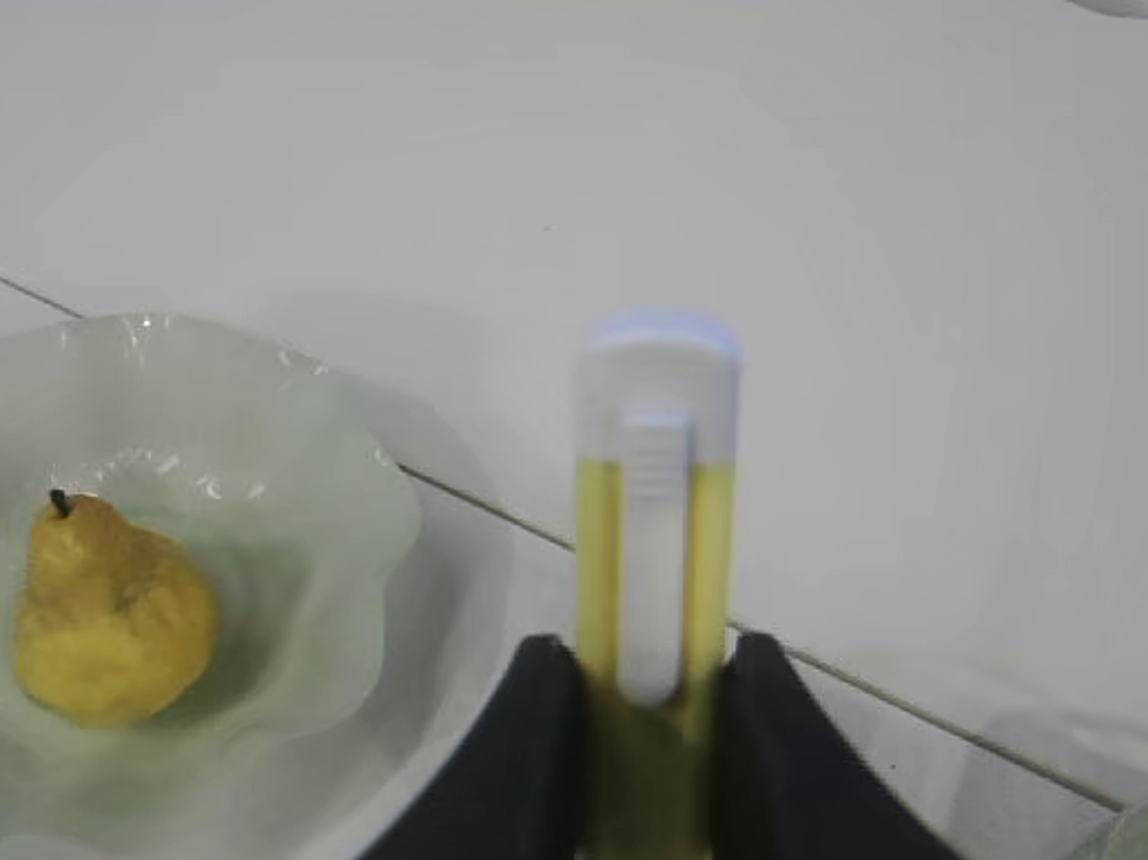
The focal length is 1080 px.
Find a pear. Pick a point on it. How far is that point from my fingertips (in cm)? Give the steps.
Where the fingertips would meet: at (641, 665), depth ≈ 12.1 cm
Pear: at (118, 615), depth ≈ 37.4 cm
Forward = object depth - fingertip depth = 37.4 - 12.1 = 25.3 cm
Right of the fingertips ≈ -18.1 cm
Down from the fingertips ≈ 3.5 cm
Distance = √(forward² + right² + down²) = √(25.3² + (-18.1)² + 3.5²) = 31.3 cm
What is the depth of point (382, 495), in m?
0.44
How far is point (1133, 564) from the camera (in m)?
0.53
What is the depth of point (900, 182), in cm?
66.1
